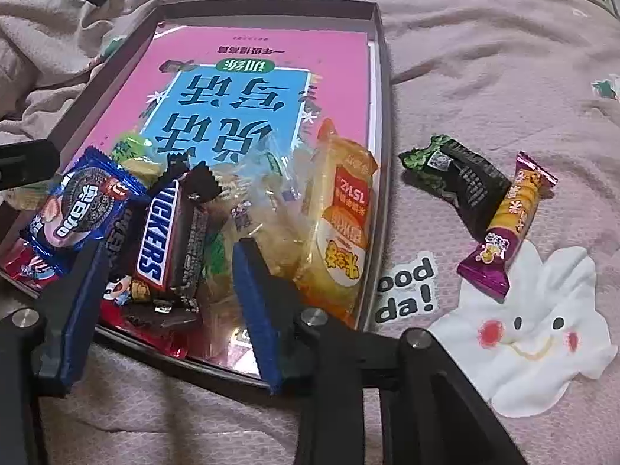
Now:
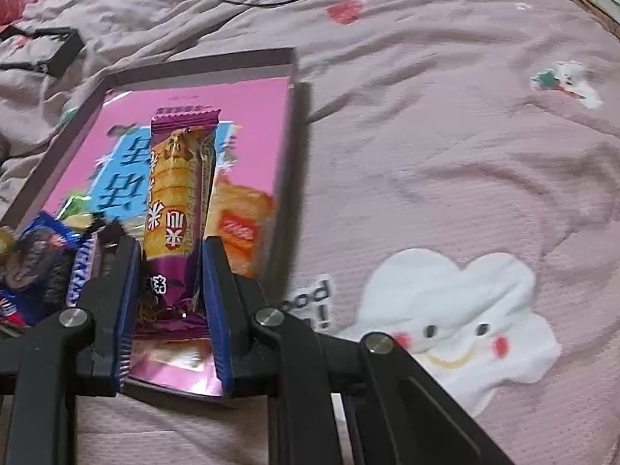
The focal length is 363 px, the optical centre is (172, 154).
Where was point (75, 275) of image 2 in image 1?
[148, 233]
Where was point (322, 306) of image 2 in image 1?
[424, 286]
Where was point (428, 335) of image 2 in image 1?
[516, 327]
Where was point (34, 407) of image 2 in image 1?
on the gripper
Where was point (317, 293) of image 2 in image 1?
[418, 272]
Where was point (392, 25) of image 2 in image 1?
[463, 2]
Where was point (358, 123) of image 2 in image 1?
[443, 93]
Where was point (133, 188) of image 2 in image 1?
[197, 131]
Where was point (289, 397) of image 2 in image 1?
on the gripper
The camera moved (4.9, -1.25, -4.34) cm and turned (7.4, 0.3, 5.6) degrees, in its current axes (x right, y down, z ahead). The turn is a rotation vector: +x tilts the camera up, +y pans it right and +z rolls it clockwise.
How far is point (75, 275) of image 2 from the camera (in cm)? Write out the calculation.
Same point in image 1: (148, 233)
Lens distortion: too large to triangulate
Depth ≈ 20.1 cm
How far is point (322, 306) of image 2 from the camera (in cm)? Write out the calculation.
Same point in image 1: (424, 286)
Lens distortion: too large to triangulate
Depth ≈ 17.6 cm
